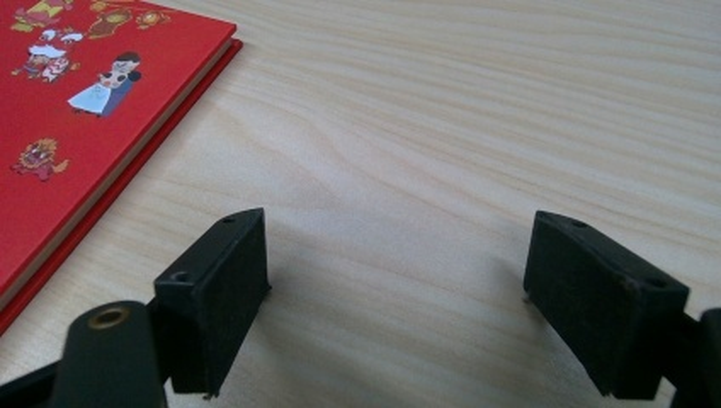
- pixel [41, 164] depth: 11 cm.
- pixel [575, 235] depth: 7 cm.
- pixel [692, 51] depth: 15 cm.
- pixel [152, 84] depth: 13 cm.
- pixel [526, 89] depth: 14 cm.
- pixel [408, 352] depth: 10 cm.
